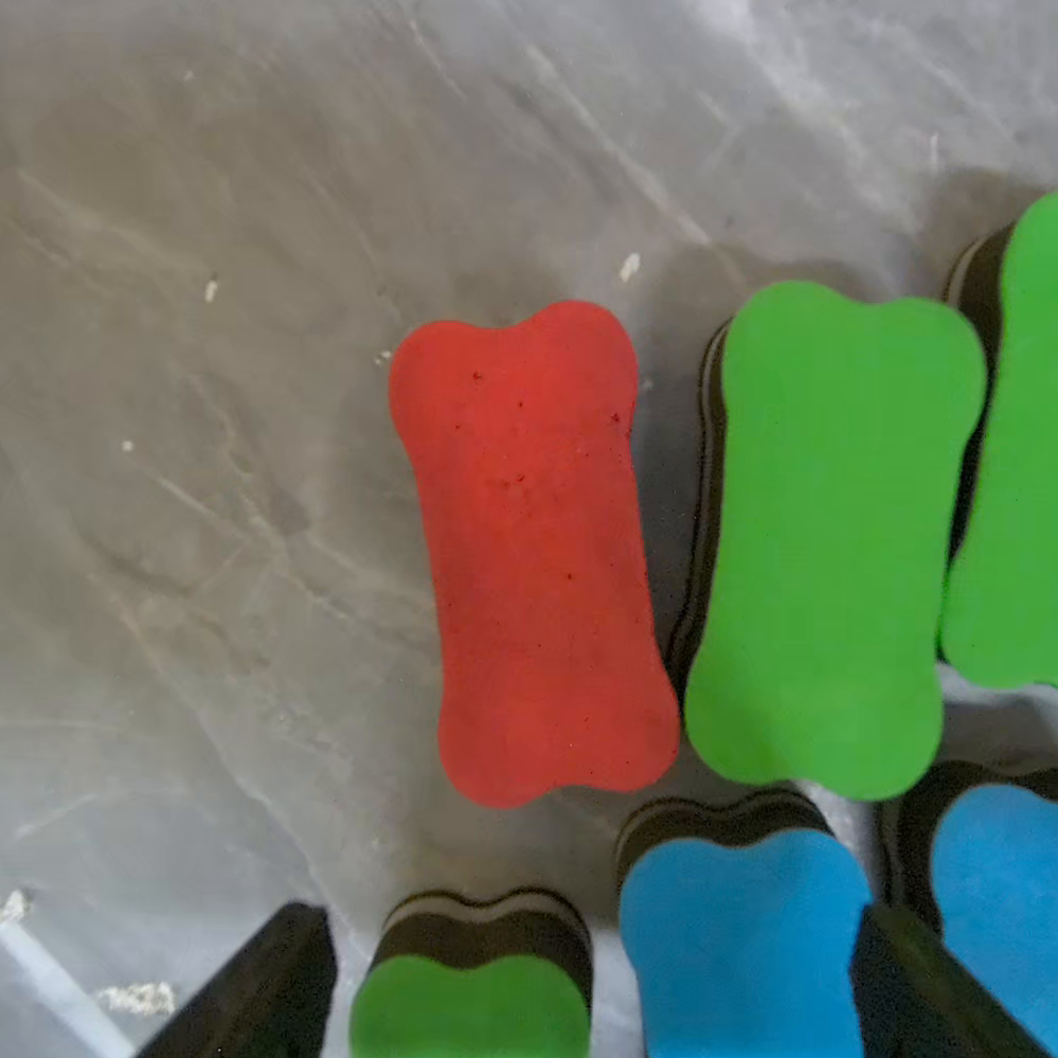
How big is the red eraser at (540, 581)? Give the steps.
Actual size ≈ 6.8 cm
Edges: (506, 329), (568, 784)
Size in pixels = √((568 - 506)² + (784 - 329)²) = 459 px
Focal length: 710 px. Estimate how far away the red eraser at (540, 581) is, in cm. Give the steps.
Depth = focal length · actual size / size in pixels = 710 · 6.8 / 459 = 10.5 cm
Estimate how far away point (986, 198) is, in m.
0.126
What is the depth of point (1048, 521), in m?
0.111
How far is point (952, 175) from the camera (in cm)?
12.5
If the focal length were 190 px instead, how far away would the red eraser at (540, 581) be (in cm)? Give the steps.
Depth = focal length · actual size / size in pixels = 190 · 6.8 / 459 = 2.8 cm
